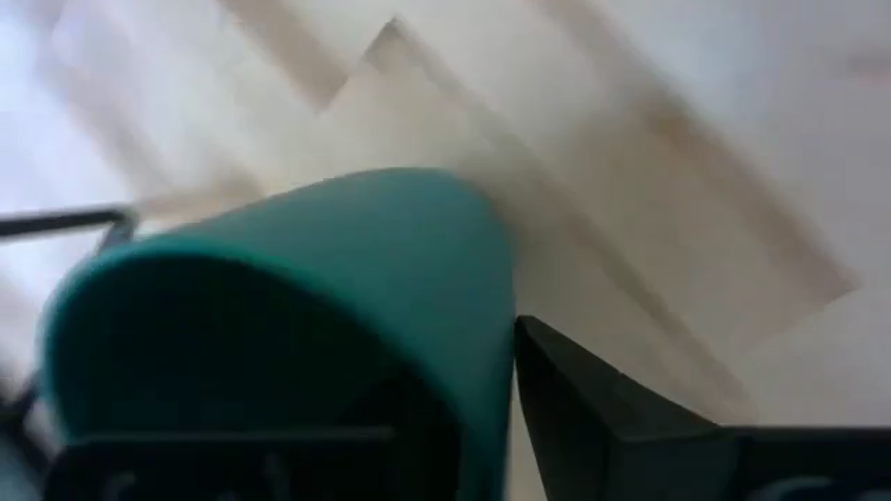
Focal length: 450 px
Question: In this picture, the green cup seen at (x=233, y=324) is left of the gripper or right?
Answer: The green cup seen at (x=233, y=324) is positioned to the gripper's left.

